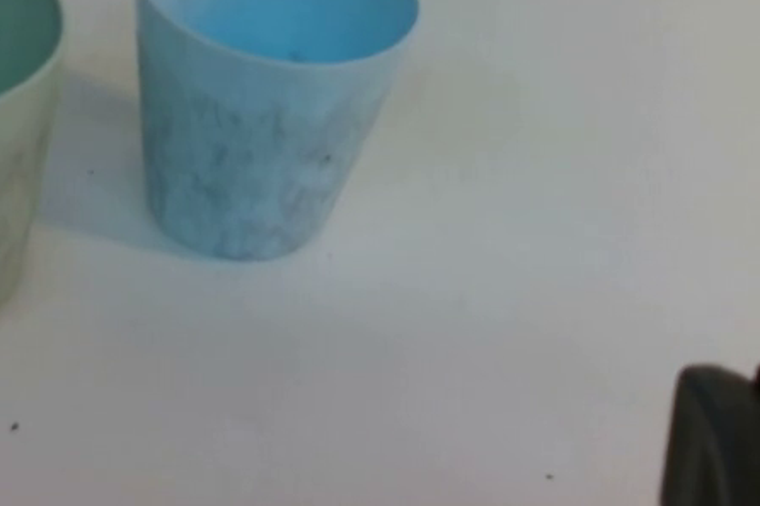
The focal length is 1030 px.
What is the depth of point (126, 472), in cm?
26.5
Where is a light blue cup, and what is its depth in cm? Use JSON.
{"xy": [276, 17], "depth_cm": 32.5}
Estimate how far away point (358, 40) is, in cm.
31.0
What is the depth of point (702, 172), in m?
0.415
